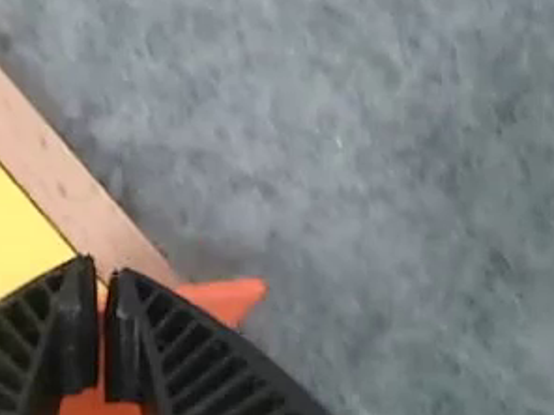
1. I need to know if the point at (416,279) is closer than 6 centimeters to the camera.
No
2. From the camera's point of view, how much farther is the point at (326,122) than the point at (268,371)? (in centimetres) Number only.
4.6
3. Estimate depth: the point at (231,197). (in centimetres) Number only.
14.6
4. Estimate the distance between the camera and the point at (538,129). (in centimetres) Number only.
16.0
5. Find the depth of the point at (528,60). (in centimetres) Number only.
16.0
